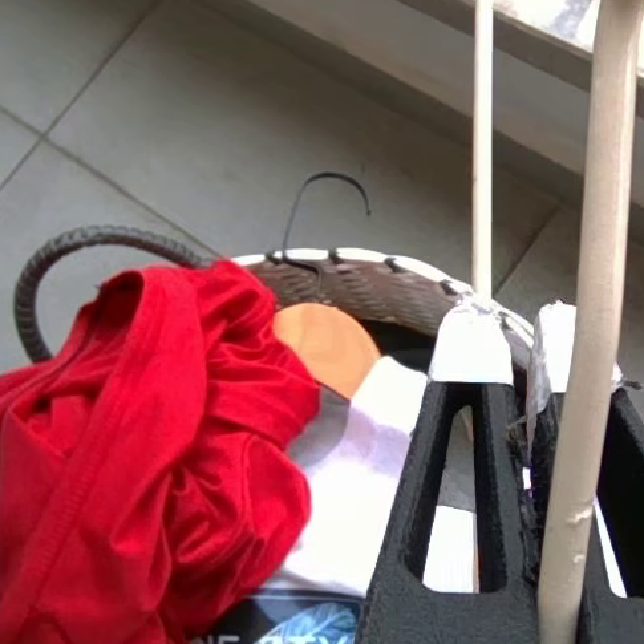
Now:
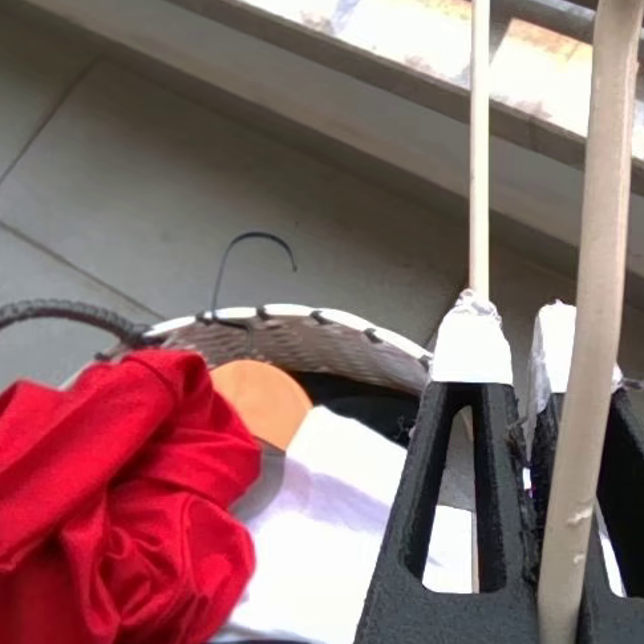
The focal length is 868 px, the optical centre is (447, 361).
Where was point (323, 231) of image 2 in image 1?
[388, 180]
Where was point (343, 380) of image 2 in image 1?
[410, 332]
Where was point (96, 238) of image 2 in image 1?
[158, 172]
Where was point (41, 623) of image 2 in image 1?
[97, 555]
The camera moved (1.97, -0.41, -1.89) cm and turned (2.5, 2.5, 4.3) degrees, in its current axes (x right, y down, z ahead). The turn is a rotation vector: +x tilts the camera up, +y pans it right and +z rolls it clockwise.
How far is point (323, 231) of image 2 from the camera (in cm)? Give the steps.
In image 1: (388, 180)
Lens distortion: small
With the camera's turn undone = (388, 180) rotated by (-2.5, -2.5, -4.3) degrees = (339, 225)
Parallax in x = 339 − 323 = 16 px
Pixels from centre = 339 − 447 = -108 px
Depth = (focal length × move right − pixels from centre × move ahead) ÷ parallax = (868 × 1.97 − (-108) × (-1.89)) ÷ 16 = (1709.96 − 204.12) ÷ 16 = 1505.84 ÷ 16 = 94.1 cm
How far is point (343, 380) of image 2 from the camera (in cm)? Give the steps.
In image 1: (410, 332)
Lens distortion: small
With the camera's turn undone = (410, 332) rotated by (-2.5, -2.5, -4.3) degrees = (371, 374)
Parallax in x = 371 − 343 = 28 px
Pixels from centre = 371 − 447 = -76 px
Depth = (focal length × move right − pixels from centre × move ahead) ÷ parallax = (868 × 1.97 − (-76) × (-1.89)) ÷ 28 = (1709.96 − 143.64) ÷ 28 = 1566.32 ÷ 28 = 55.9 cm
